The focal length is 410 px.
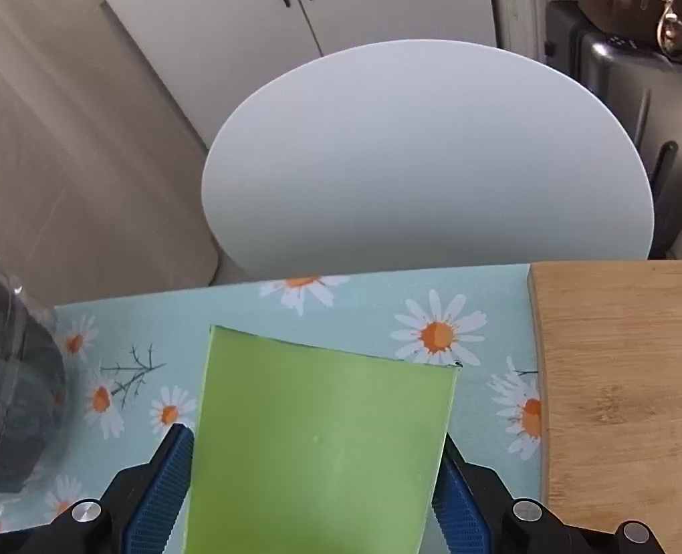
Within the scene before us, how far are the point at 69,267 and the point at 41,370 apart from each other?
2.080ft

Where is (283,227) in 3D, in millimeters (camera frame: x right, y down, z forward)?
(-51, -45, 372)

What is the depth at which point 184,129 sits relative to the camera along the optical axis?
49.19 inches

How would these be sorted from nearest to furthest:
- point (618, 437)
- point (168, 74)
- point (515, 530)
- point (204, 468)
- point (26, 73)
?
point (515, 530) < point (204, 468) < point (618, 437) < point (26, 73) < point (168, 74)

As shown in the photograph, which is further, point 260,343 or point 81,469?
point 81,469

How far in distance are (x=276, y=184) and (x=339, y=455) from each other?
0.289 m

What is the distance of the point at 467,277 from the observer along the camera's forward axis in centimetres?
24.7

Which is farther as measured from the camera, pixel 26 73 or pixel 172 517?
pixel 26 73

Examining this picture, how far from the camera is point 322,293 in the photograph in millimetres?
268

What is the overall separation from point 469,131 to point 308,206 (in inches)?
5.98

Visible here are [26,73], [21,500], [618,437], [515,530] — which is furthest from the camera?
[26,73]

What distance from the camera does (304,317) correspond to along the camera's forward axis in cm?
26.2

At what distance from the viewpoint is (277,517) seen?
9.7 cm

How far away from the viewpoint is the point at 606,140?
0.241 meters

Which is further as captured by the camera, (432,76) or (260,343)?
(432,76)

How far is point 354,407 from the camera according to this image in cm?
10.1

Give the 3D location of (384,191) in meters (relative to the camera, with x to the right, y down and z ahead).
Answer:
(0.036, -0.071, 0.334)

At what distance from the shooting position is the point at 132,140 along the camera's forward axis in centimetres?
98.4

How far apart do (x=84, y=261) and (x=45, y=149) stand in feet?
0.910

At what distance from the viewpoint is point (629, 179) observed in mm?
240

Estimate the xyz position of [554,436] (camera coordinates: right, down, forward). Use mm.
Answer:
(105, 73, 168)

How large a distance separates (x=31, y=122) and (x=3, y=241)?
0.275 m

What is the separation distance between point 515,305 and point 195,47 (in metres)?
1.173
